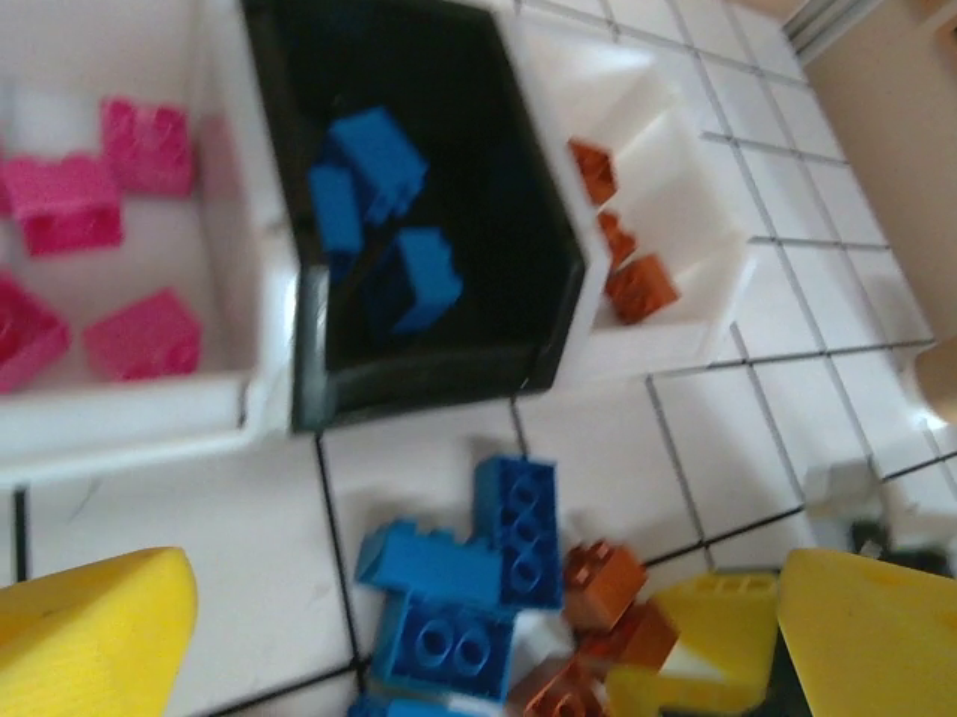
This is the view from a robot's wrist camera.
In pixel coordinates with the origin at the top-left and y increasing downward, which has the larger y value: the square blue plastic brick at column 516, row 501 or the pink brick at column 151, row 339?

The square blue plastic brick.

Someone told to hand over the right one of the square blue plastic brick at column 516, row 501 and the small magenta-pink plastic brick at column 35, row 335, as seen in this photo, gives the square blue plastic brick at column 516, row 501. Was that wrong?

No.

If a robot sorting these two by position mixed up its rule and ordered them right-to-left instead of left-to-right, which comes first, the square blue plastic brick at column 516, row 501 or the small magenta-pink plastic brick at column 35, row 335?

The square blue plastic brick.

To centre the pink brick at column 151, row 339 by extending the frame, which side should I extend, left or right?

Left.

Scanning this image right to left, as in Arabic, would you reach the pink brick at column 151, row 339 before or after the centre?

After.

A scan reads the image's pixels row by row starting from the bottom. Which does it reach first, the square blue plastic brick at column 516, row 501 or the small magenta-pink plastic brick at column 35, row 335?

The square blue plastic brick.

